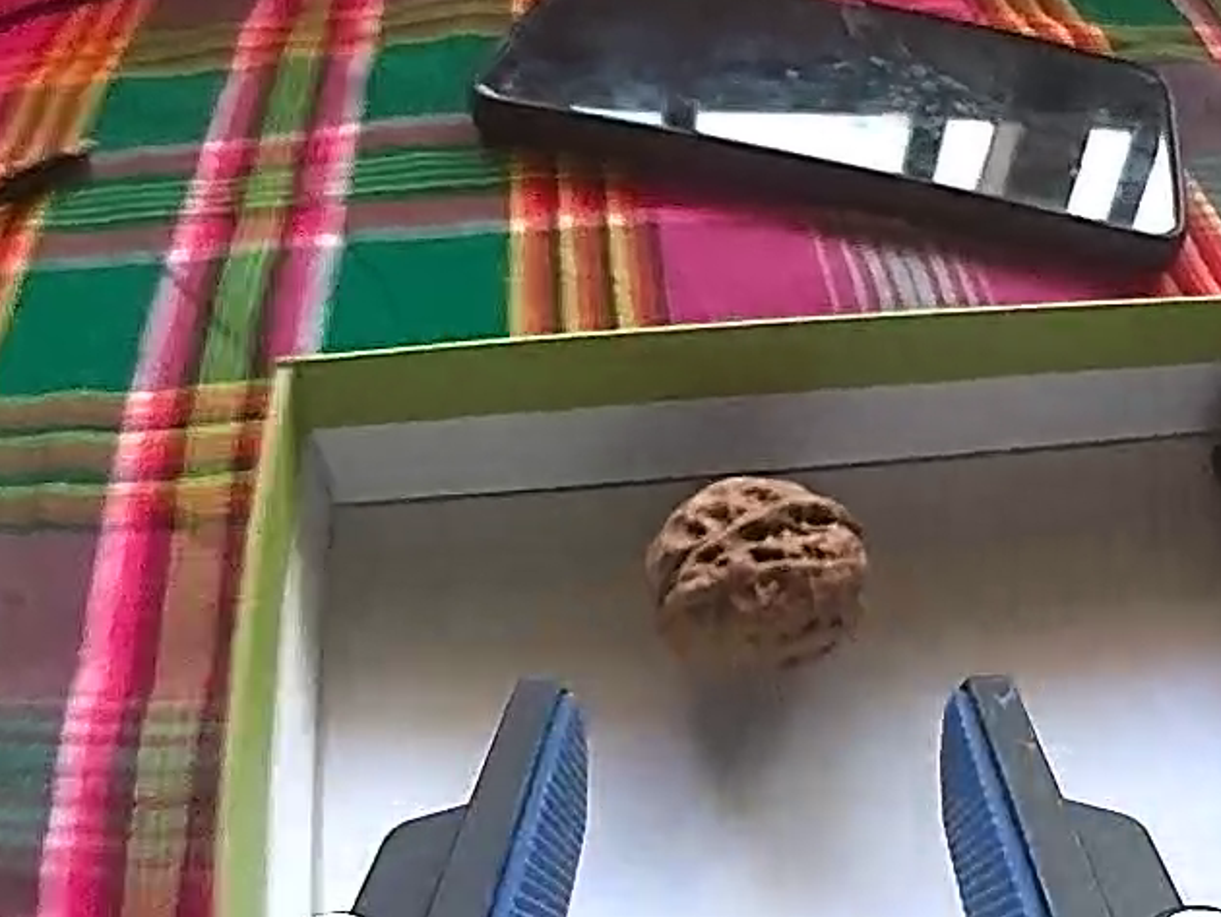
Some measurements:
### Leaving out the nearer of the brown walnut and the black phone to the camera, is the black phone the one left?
yes

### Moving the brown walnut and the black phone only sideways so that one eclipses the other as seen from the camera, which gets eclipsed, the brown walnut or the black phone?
the black phone

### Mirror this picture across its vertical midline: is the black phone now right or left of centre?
left

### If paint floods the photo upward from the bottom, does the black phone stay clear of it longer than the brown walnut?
yes

